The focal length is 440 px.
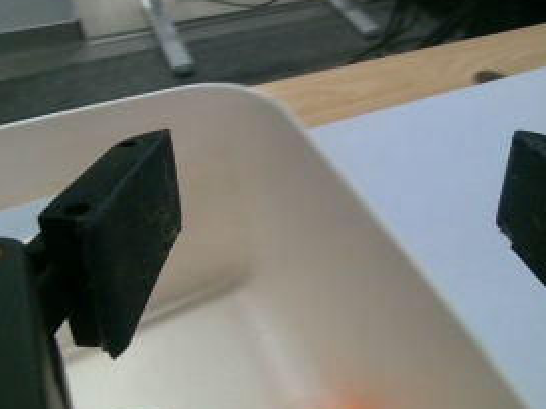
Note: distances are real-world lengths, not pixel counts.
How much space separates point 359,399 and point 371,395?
0.016 m

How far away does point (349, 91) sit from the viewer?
46.8cm

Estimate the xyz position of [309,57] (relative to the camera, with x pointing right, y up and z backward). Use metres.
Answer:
(0.144, 0.578, -1.700)

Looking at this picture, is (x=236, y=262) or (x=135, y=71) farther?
(x=135, y=71)

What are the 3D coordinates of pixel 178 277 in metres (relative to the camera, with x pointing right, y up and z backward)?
(-0.056, -0.043, -0.269)

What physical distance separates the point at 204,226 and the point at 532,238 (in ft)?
0.600

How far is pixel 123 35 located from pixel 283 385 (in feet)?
5.694

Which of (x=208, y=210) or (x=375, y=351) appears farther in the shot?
(x=208, y=210)

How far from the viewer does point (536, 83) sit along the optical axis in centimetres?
46.2

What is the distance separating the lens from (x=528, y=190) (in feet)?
0.301

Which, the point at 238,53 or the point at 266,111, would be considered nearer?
the point at 266,111

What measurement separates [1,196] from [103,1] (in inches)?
77.33

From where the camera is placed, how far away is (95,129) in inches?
7.19

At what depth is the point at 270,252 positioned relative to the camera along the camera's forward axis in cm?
25.2

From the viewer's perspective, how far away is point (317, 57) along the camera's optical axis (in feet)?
5.588

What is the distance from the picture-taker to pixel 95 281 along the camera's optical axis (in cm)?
7.6

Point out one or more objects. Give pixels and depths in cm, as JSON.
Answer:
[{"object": "bin", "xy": [289, 144], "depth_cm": 18.2}]

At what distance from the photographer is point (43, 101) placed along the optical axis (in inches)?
56.45
